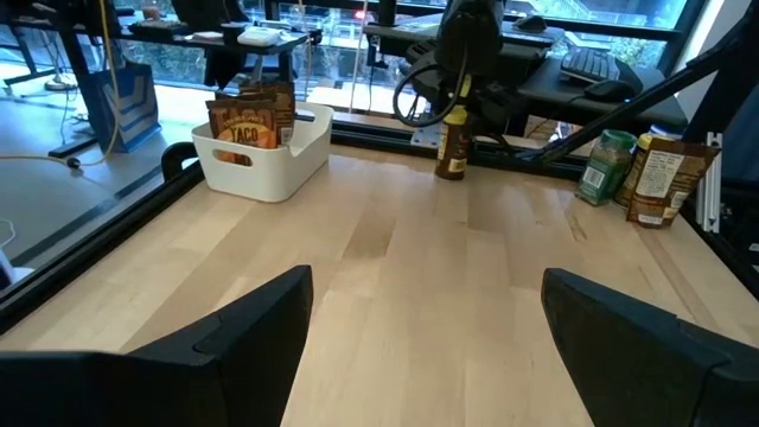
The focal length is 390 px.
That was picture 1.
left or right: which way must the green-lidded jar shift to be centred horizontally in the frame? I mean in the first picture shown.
left

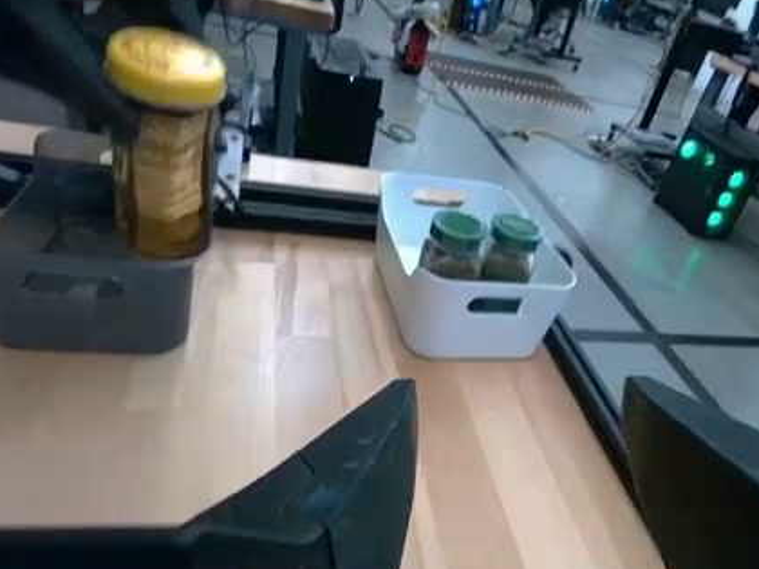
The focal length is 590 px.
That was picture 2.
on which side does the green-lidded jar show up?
right

